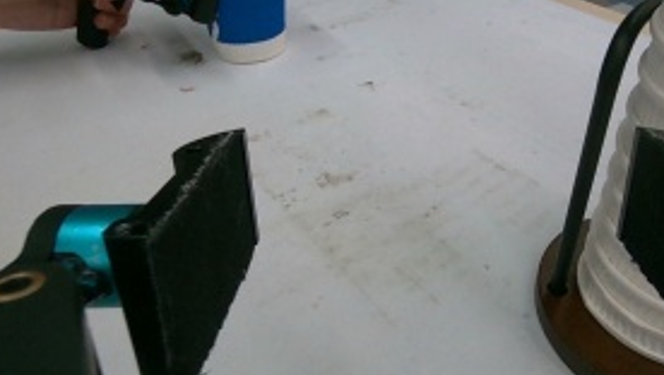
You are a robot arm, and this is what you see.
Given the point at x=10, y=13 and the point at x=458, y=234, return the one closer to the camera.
the point at x=458, y=234

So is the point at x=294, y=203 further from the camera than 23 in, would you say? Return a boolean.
false

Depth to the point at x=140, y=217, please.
3.2 in

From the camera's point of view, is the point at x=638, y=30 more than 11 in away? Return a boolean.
false

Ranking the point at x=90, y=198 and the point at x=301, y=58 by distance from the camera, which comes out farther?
the point at x=301, y=58

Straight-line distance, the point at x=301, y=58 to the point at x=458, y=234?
9.2 in

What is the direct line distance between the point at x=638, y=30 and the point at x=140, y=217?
6.1 in

